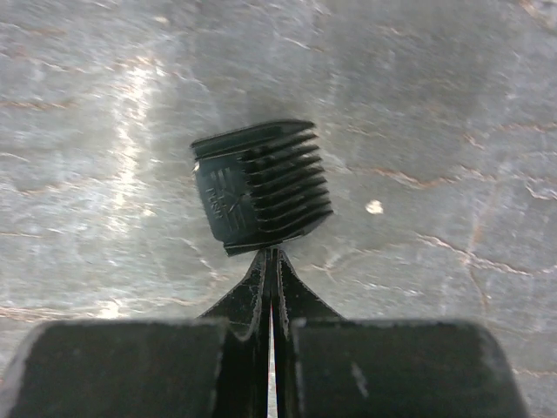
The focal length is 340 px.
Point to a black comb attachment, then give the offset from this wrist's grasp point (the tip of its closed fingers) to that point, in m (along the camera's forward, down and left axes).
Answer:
(262,185), offset (-0.019, -0.030, 0.004)

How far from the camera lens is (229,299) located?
9.2 cm

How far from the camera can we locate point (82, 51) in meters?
0.122

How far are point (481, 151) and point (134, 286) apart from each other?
0.166 metres

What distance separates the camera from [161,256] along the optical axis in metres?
0.151

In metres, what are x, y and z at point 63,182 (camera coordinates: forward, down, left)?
(0.137, -0.011, 0.087)

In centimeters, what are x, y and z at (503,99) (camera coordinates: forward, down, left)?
(14.0, -4.6, -9.4)

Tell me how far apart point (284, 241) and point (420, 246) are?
0.213ft

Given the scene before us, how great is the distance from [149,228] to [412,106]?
12.2 cm

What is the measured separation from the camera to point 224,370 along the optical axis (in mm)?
37

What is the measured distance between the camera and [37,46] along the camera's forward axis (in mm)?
120

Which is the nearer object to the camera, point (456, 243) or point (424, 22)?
point (424, 22)

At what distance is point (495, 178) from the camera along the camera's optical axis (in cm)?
15.2

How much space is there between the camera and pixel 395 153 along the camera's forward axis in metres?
0.144

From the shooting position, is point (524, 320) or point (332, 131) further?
point (524, 320)

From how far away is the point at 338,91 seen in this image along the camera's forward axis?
134mm

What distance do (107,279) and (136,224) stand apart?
0.102ft

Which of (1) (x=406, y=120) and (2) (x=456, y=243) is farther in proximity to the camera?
(2) (x=456, y=243)
